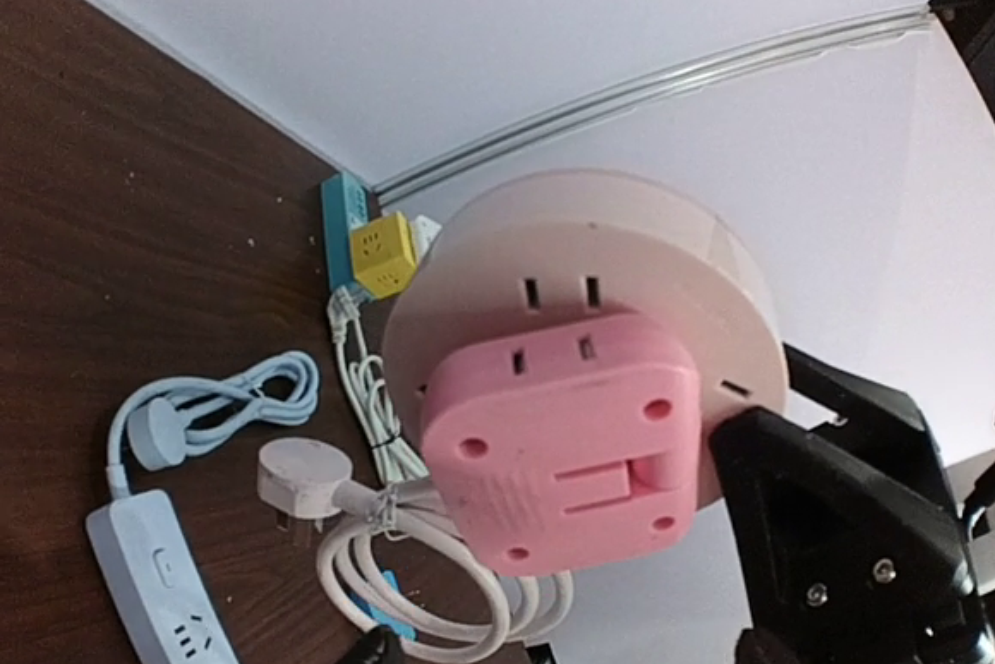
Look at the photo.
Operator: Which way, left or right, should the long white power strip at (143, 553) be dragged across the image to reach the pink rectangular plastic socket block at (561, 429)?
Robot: right
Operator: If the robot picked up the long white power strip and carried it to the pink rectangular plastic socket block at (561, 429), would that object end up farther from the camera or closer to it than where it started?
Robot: closer
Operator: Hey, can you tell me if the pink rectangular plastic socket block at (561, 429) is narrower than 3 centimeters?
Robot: No
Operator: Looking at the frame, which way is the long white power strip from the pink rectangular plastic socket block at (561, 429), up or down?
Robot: down
